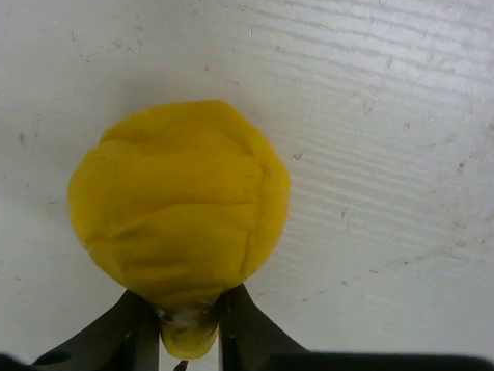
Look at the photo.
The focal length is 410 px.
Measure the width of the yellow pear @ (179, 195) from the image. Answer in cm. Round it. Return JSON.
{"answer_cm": 6}
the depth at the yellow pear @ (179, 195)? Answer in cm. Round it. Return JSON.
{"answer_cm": 11}
